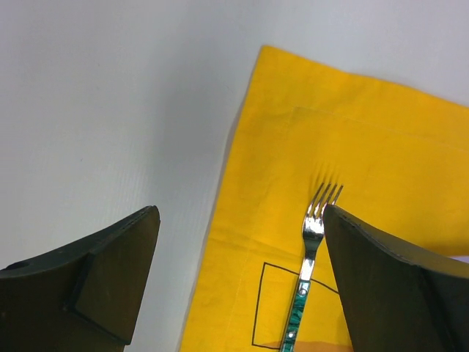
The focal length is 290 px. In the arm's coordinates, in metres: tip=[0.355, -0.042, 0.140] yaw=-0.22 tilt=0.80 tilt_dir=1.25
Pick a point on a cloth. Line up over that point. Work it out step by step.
Cloth: pixel (318, 124)
Going straight down, the gripper lands at: (229, 187)
Offset right in the image ≈ 0.084 m
Offset up in the image ≈ 0.059 m
Image right, in the arm's axes = (cos(yaw), sin(yaw)) = (cos(-0.22), sin(-0.22)) = (0.976, -0.218)
Image up, in the arm's axes = (-sin(yaw), cos(yaw)) = (0.218, 0.976)
Move = offset right * image right + offset up * image up = 0.084 * (0.976, -0.218) + 0.059 * (0.218, 0.976) = (0.095, 0.039) m
Target = tip + move = (0.355, -0.042) + (0.095, 0.039) = (0.450, -0.003) m
Length of the move = sqrt(0.095^2 + 0.039^2) = 0.103 m
Lined up before moving (within 0.02 m)? 0.103 >= 0.02, so no
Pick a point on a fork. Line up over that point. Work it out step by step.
Fork: pixel (313, 226)
Going straight down, the gripper lands at: (229, 187)
Offset right in the image ≈ 0.082 m
Offset up in the image ≈ -0.040 m
Image right, in the arm's axes = (cos(yaw), sin(yaw)) = (cos(-0.22), sin(-0.22)) = (0.976, -0.218)
Image up, in the arm's axes = (-sin(yaw), cos(yaw)) = (0.218, 0.976)
Move = offset right * image right + offset up * image up = 0.082 * (0.976, -0.218) + (-0.040) * (0.218, 0.976) = (0.071, -0.057) m
Target = tip + move = (0.355, -0.042) + (0.071, -0.057) = (0.426, -0.099) m
Length of the move = sqrt(0.071^2 + (-0.057)^2) = 0.091 m
Lined up before moving (within 0.02 m)? 0.091 >= 0.02, so no
